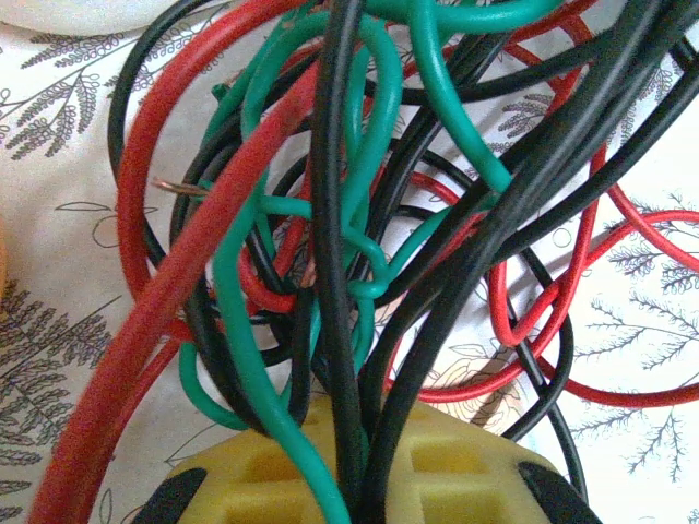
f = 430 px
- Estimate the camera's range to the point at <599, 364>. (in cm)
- It's about 11.3 cm away.
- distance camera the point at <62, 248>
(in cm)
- The depth is 9.8 cm.
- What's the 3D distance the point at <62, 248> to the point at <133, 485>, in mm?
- approx 56 mm
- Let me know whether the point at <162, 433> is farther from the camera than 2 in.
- Yes.
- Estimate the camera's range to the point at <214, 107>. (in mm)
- It's 113 mm away.
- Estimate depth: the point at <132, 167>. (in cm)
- Approximately 6.0 cm.
